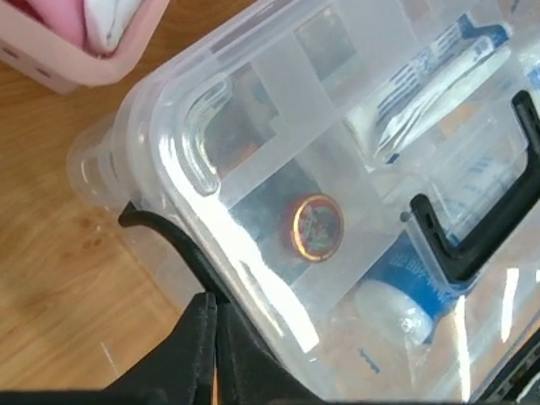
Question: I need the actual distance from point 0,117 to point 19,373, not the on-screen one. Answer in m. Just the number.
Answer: 0.123

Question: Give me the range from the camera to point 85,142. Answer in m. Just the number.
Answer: 0.249

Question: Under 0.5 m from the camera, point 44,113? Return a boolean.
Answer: true

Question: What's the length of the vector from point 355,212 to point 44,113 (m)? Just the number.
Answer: 0.158

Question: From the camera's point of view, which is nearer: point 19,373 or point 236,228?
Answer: point 236,228

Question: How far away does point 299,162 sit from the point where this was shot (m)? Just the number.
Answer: 0.165

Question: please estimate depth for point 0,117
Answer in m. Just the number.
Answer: 0.231

